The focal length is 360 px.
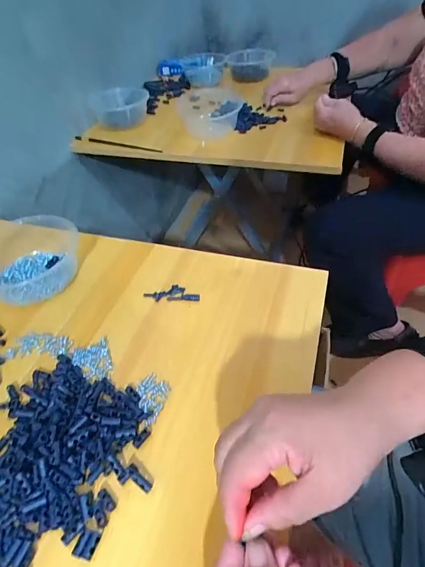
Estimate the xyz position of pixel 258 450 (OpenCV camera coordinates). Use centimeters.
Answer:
(2.7, 9.8, 21.0)

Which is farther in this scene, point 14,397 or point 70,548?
point 14,397

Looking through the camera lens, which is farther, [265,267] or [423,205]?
[423,205]

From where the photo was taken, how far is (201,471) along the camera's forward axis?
12.46 inches

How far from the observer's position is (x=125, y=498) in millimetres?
293

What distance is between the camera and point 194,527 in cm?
28.5

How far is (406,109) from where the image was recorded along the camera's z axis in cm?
69.4

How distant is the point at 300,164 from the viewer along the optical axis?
0.667 m

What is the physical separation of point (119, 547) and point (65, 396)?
0.452 ft

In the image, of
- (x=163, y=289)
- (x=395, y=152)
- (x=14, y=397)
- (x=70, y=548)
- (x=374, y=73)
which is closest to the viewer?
(x=70, y=548)

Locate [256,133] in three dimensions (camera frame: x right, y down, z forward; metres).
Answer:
(0.093, -0.313, 0.750)

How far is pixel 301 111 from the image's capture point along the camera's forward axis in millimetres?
807

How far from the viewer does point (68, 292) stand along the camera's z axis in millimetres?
453

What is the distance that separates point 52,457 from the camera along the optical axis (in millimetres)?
306

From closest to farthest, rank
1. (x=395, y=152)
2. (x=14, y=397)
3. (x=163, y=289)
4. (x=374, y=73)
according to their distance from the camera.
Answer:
(x=14, y=397) → (x=163, y=289) → (x=395, y=152) → (x=374, y=73)

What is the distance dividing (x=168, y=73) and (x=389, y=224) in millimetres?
696

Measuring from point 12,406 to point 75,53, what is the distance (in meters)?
1.122

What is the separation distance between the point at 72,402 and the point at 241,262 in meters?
0.266

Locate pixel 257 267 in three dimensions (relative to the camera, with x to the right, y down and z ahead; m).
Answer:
(0.060, -0.021, 0.479)

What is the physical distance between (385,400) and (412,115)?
0.649 metres

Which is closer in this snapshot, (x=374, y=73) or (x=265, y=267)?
(x=265, y=267)

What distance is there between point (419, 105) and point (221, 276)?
0.507 metres

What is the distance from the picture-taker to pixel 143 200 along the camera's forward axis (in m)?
1.095
